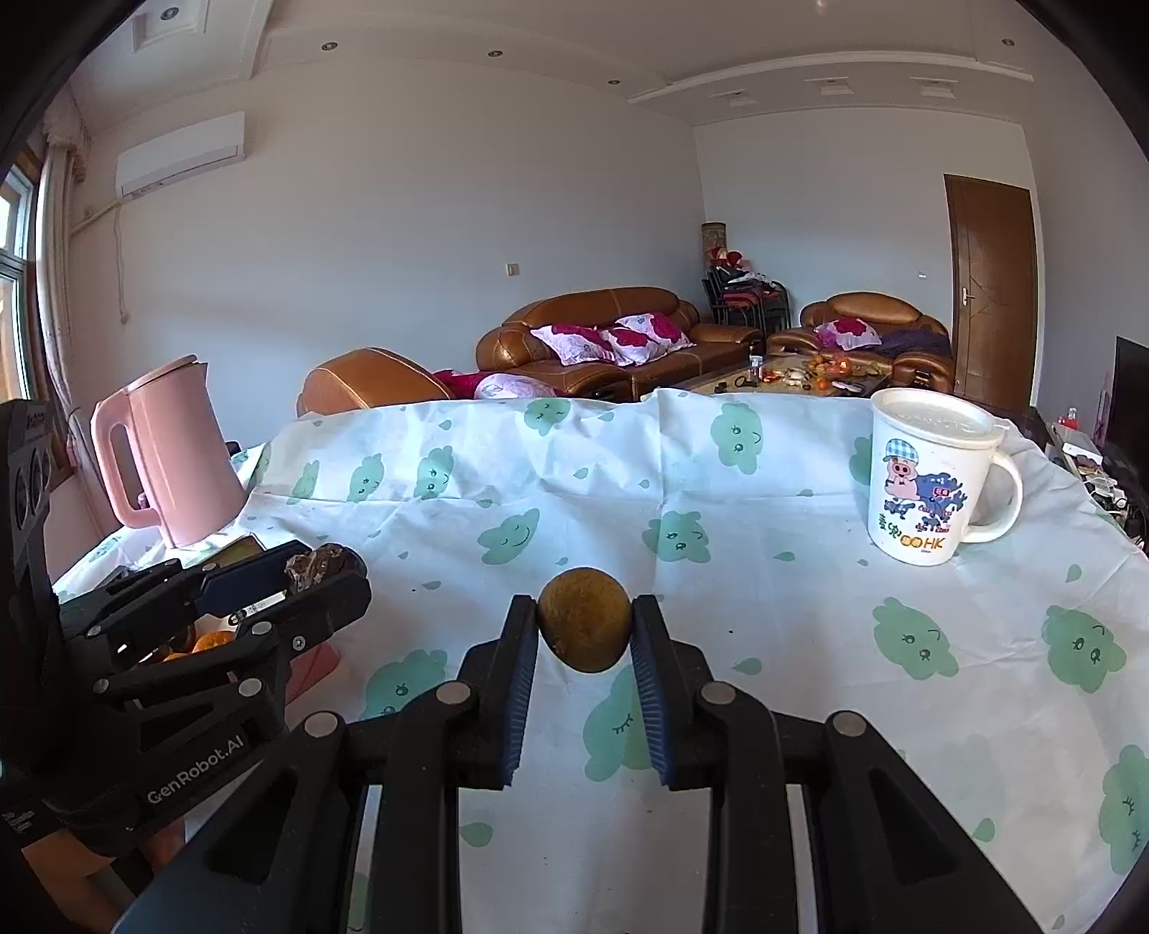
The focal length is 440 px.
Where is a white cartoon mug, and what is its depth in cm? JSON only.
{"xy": [935, 445], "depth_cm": 18.9}
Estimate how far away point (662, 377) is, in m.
2.53
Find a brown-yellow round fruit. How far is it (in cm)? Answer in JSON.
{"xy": [584, 608], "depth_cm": 11.2}
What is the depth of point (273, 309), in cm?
182.2
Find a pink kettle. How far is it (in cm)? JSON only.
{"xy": [205, 491], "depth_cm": 39.2}
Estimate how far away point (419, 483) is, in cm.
41.7
